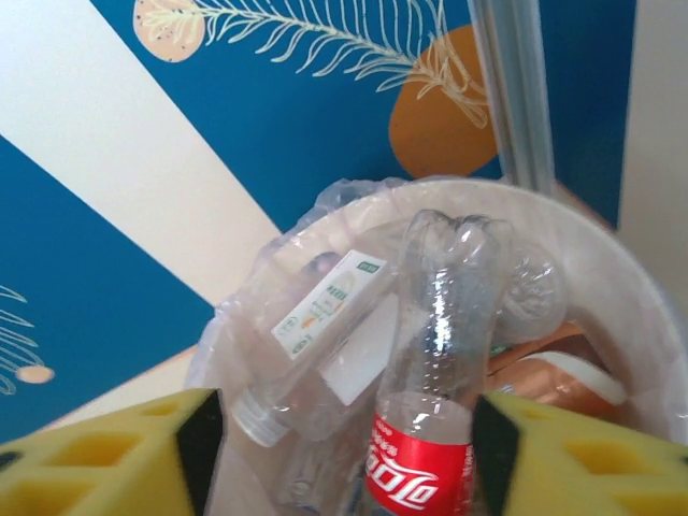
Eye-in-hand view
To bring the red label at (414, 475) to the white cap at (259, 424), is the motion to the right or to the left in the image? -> Left.
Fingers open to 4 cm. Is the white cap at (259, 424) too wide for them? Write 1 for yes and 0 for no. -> 0
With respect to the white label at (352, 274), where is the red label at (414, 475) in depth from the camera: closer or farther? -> Closer.
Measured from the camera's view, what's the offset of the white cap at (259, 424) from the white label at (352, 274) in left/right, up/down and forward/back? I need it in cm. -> 5.9 cm to the left, 9.2 cm down, 4.7 cm back.
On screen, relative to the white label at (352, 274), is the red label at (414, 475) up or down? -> Down.
